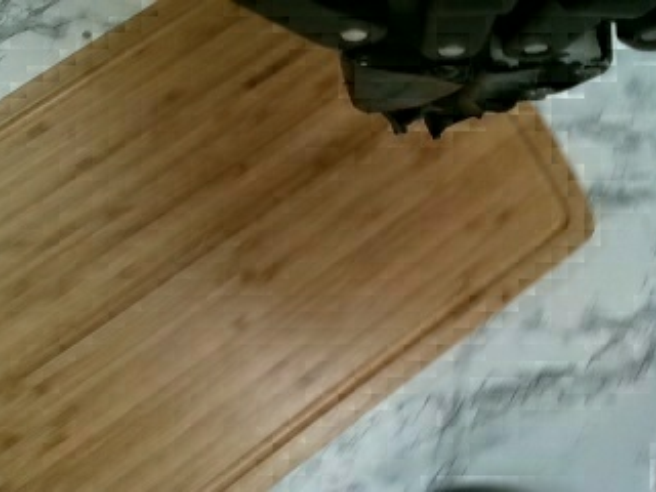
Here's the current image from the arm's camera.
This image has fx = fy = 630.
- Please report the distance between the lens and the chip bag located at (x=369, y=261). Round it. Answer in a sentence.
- There isn't a chip bag in this view.
- Where in the image can you see a cutting board?
- (x=201, y=277)
- What's the z-distance of the surface at (x=187, y=33) from the camera? Roughly is fine. Tell me briefly.
- Close to 418 millimetres.
